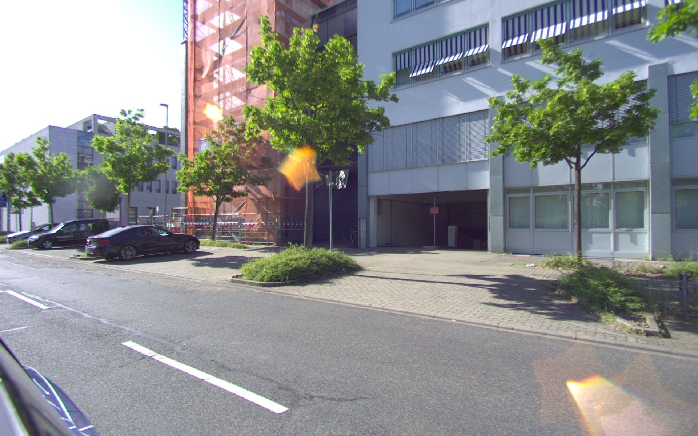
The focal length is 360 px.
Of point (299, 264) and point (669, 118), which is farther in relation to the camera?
point (669, 118)

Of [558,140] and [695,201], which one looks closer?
[558,140]

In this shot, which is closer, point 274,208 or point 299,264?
point 299,264

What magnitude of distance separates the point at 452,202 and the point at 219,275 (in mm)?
17681

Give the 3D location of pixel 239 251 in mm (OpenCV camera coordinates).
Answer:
(-5565, 1791, 19305)

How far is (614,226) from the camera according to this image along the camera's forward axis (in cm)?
1347

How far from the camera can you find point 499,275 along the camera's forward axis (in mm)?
9932

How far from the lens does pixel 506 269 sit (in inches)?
433

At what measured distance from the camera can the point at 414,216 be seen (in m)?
24.8

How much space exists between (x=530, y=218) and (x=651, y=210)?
12.9 feet

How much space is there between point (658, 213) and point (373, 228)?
1184cm

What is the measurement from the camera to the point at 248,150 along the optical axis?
22410 mm

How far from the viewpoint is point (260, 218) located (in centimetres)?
2265

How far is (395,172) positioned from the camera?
18786 millimetres

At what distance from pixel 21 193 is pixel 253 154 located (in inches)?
889

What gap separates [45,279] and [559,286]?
13151 millimetres

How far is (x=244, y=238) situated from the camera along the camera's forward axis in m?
25.9

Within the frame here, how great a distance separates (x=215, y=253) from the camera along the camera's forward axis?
18050 millimetres

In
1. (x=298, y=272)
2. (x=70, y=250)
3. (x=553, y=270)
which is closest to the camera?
(x=298, y=272)

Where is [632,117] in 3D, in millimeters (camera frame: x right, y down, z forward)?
(8468, -2831, 10624)

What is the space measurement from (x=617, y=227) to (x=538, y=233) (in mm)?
2638

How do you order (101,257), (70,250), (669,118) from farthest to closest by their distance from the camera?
(70,250) → (101,257) → (669,118)

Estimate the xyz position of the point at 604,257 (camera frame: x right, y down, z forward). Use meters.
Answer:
(9.86, 1.49, 13.73)
